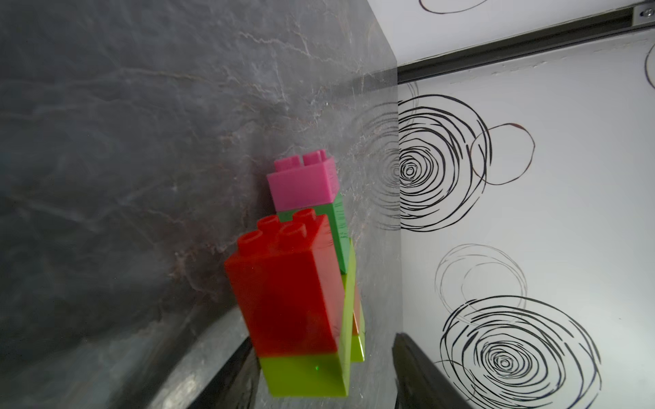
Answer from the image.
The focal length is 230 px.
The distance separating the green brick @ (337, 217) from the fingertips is 49 mm.
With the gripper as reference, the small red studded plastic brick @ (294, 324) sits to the left.
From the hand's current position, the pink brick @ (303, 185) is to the left.
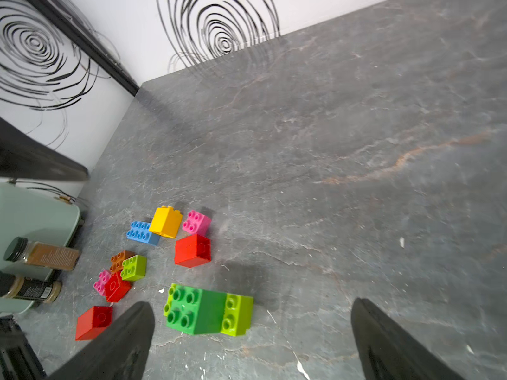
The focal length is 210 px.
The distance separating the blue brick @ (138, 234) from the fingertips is 340 mm.
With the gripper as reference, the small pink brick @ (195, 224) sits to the left.
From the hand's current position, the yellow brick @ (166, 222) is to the left.
